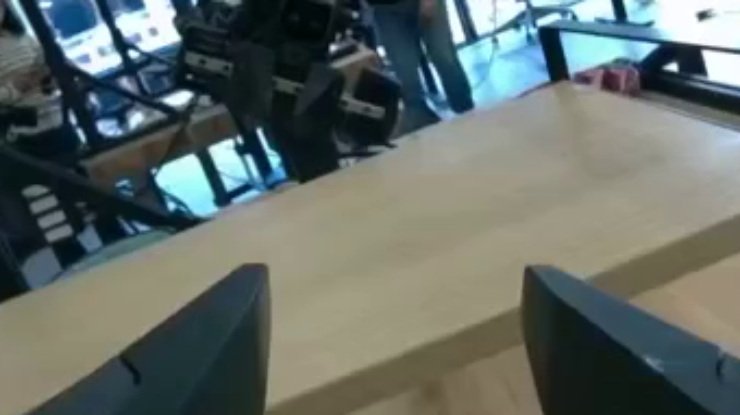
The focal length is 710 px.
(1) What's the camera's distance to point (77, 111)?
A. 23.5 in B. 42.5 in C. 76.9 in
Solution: C. 76.9 in
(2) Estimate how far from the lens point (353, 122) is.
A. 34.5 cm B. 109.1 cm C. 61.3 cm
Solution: C. 61.3 cm
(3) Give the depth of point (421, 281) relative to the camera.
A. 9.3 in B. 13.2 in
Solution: A. 9.3 in
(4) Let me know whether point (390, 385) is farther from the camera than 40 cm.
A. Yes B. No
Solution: B. No
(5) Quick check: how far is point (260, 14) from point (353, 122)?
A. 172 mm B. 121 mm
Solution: B. 121 mm
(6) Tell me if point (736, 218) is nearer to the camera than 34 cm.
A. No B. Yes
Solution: B. Yes
